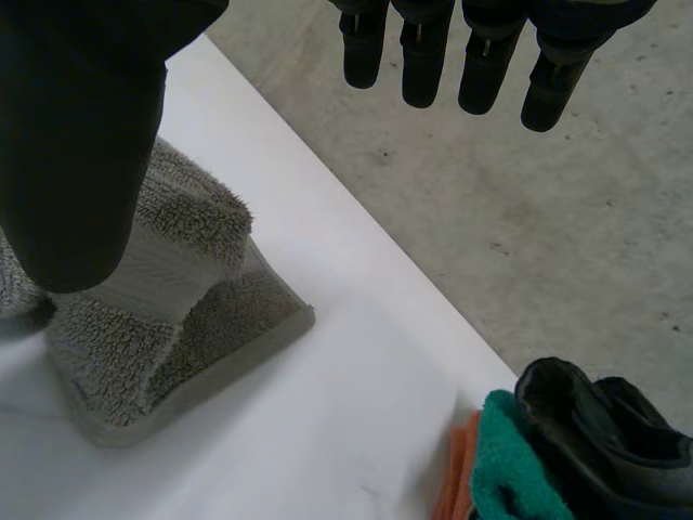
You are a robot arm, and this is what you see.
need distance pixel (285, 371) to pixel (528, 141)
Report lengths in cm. 40.3 cm or so.
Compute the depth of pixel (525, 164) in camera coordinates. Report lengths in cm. I'd estimate 52.4 cm.
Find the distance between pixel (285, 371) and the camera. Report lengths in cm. Estimated at 30.8 cm.
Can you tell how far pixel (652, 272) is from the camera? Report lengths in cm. The camera is 50.1 cm from pixel (652, 272).
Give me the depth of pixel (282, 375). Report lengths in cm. 30.4 cm or so.
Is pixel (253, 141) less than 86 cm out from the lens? Yep
